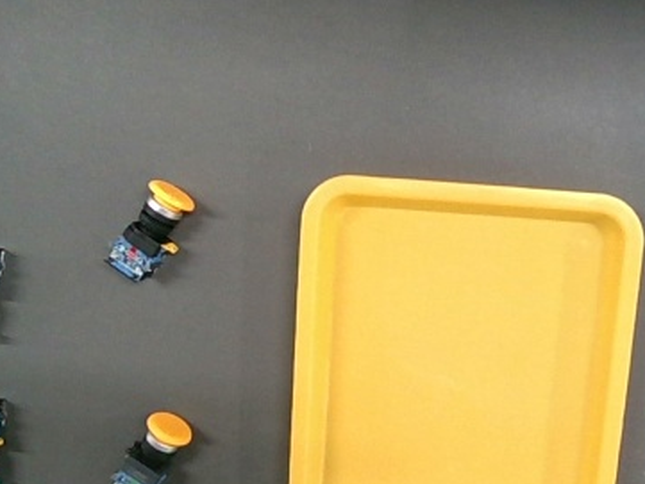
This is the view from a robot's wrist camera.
What's the range from the camera to the point at column 379, row 216? Measure in m. Format: JSON
Answer:
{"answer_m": 0.565}
What's the camera depth reading for the point at column 367, row 325? Measure in m. Format: JSON
Answer:
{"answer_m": 0.571}
How much distance separates the camera from the point at column 183, row 400? Measure in m. Format: JSON
Answer:
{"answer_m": 0.604}
What depth would a depth sensor at the camera report for the point at column 274, row 70? Measure in m. Format: JSON
Answer:
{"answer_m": 0.576}
What's the camera depth reading for the point at column 626, row 27? Measure in m. Format: JSON
Answer:
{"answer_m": 0.531}
The point at column 626, row 27 from the point at column 215, row 347, distance? Measure in m. Format: JSON
Answer:
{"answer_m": 0.422}
